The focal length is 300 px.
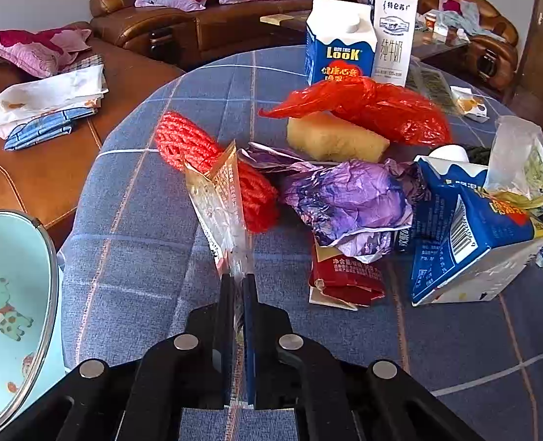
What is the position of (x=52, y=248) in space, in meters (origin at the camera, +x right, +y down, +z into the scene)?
(-0.160, 0.023, 0.179)

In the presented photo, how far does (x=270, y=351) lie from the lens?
0.080 metres

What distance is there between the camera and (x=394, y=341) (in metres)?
0.148

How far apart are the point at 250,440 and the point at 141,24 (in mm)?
1792

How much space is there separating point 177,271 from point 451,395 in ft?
0.562

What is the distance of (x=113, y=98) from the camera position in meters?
0.730

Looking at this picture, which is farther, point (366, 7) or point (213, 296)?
point (366, 7)

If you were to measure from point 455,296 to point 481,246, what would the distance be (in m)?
0.063

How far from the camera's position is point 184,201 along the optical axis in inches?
7.83

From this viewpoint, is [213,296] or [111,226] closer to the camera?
[213,296]

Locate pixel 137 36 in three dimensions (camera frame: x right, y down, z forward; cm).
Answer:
(-70.6, -100.5, 130.7)

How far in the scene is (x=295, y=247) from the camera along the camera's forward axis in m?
0.186

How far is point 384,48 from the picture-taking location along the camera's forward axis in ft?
0.984

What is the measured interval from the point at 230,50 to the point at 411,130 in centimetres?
191.5

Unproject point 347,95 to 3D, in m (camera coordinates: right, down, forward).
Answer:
(0.057, -0.089, 0.199)

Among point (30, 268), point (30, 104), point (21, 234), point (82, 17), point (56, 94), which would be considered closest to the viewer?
point (21, 234)

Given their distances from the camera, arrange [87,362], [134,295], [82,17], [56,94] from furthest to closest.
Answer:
[82,17], [56,94], [134,295], [87,362]

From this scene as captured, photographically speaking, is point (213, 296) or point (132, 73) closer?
point (213, 296)

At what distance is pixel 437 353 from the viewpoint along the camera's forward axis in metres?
0.141

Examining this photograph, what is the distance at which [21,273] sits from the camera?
24.9cm

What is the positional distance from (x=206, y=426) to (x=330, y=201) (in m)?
0.112

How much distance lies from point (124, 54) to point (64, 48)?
17.97 inches

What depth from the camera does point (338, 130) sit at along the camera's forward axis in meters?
0.225
